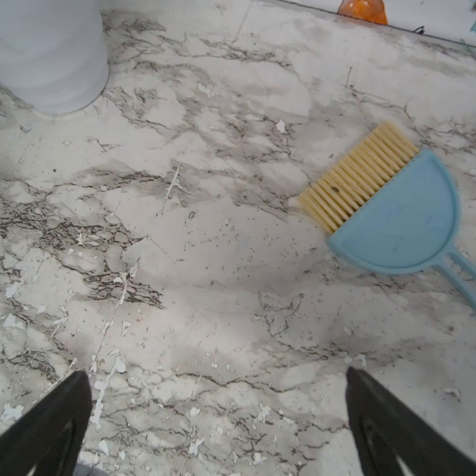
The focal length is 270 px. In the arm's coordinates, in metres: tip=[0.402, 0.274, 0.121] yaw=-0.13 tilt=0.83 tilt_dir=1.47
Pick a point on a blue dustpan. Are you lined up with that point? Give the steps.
Blue dustpan: at (405, 222)
Spot straight below the gripper: (216, 366)
Offset right in the picture ≈ 0.153 m
Offset up in the picture ≈ 0.102 m
Picture right, in the arm's axes = (cos(yaw), sin(yaw)) = (cos(-0.13), sin(-0.13)) = (0.992, -0.130)
Picture up, in the arm's axes = (-sin(yaw), cos(yaw)) = (0.130, 0.992)
Move = offset right · picture right + offset up · picture up = 0.153 · (0.992, -0.130) + 0.102 · (0.130, 0.992) = (0.165, 0.081) m
Target = tip + move = (0.402, 0.274) + (0.165, 0.081) = (0.567, 0.355) m
Length of the move = √(0.165² + 0.081²) = 0.184 m
Lined up (within 0.02 m)? 0.184 ≥ 0.02, so no
